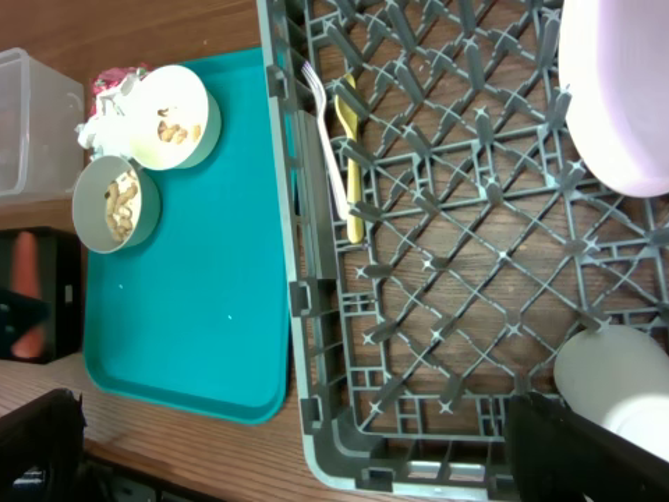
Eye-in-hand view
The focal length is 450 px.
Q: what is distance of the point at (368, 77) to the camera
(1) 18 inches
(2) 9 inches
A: 1
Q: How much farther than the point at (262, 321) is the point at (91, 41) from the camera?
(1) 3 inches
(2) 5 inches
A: 2
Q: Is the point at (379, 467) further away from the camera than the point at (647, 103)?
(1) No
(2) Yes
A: 2
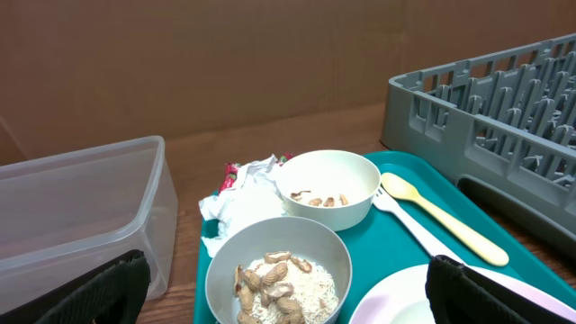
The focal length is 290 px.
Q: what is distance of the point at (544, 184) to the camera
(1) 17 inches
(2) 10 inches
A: 2
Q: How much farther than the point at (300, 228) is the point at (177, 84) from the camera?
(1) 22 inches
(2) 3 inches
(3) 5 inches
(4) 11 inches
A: 4
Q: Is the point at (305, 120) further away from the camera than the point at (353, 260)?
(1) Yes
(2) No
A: 1
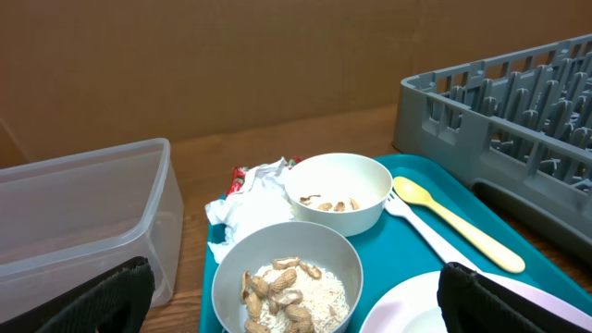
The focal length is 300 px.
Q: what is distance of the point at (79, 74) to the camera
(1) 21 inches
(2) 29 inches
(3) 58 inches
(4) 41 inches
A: 1
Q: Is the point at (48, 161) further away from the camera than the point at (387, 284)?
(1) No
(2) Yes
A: 2
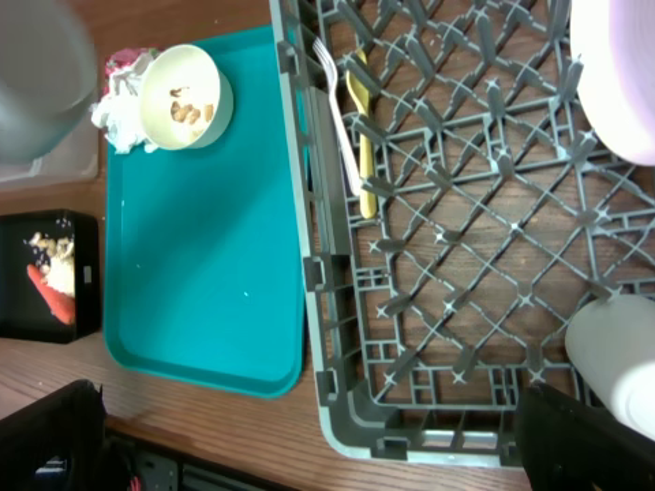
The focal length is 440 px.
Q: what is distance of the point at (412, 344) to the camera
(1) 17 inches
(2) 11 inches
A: 1
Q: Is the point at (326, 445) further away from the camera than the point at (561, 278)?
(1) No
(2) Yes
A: 2
